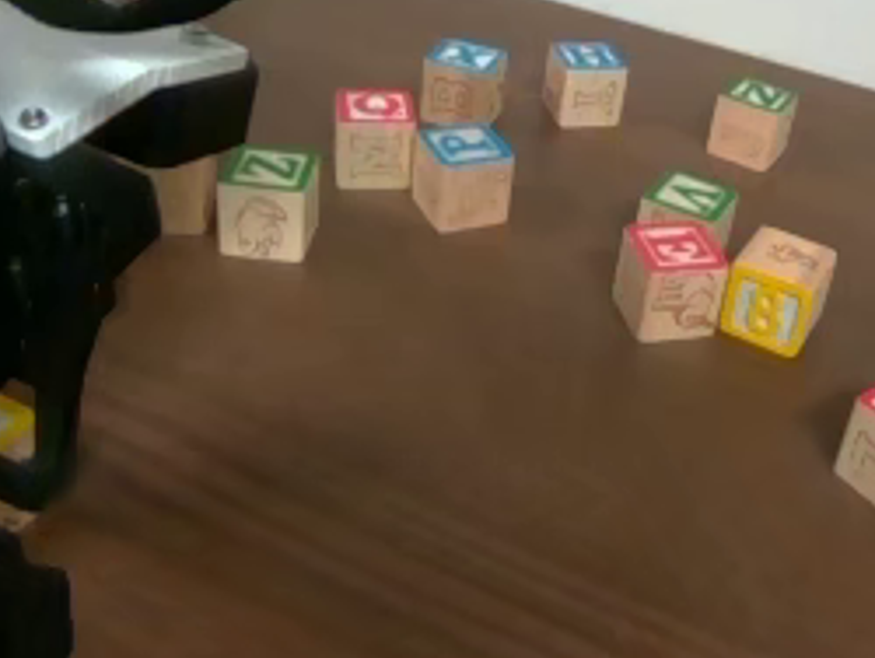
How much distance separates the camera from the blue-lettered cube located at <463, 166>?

I'd estimate 43 cm.

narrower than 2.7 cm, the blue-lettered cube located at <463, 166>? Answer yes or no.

No.

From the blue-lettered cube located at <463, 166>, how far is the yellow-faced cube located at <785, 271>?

Best guess: 13 cm.

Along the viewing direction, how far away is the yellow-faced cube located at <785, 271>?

Somewhere near 40 cm.

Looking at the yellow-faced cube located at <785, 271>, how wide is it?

About 3 cm.

